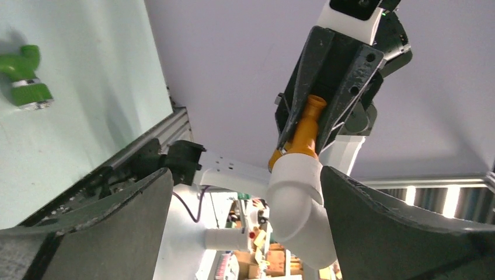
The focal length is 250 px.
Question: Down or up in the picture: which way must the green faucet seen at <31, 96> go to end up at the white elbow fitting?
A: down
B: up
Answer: A

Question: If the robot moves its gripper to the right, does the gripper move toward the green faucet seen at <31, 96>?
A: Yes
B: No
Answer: B

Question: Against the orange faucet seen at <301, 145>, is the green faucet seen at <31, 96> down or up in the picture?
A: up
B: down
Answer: A

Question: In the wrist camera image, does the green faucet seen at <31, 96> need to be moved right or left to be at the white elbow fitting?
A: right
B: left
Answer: A

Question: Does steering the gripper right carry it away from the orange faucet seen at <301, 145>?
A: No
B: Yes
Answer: A

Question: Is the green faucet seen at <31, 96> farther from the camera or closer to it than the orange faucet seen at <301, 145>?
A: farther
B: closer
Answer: A

